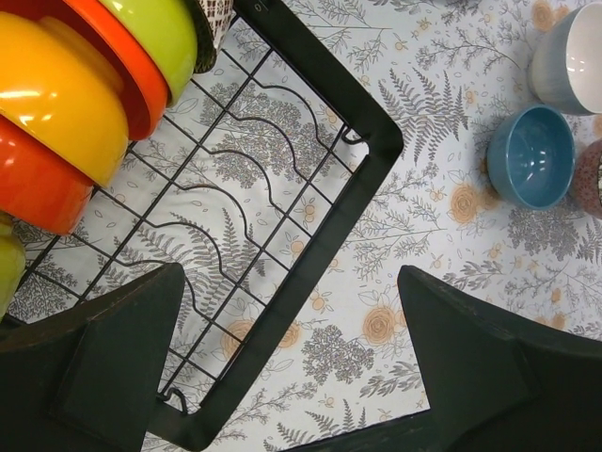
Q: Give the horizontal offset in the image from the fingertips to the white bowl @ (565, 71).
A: 287 millimeters to the right
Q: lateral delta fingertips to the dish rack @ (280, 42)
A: 10 millimeters to the left
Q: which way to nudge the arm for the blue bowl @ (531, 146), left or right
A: Right
